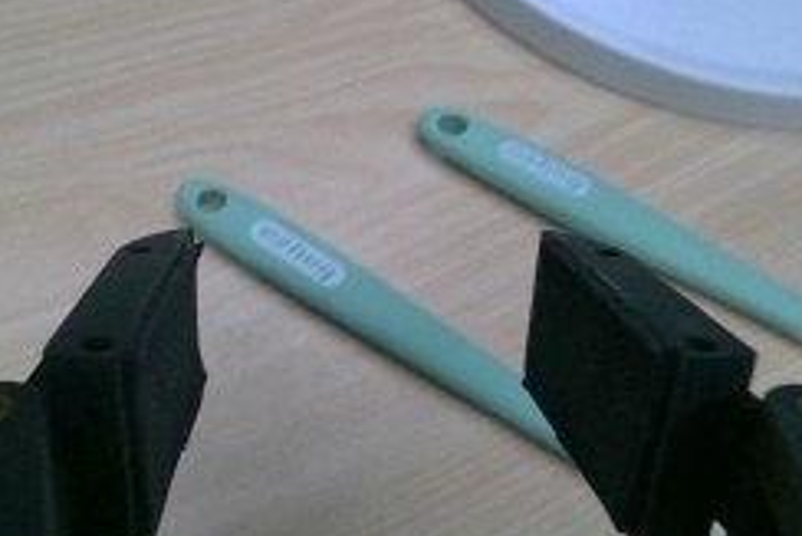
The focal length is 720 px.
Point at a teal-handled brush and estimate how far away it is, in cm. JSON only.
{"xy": [241, 228], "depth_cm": 16.5}
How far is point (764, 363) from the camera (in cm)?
16.7
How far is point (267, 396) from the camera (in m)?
0.152
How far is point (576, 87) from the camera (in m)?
0.209
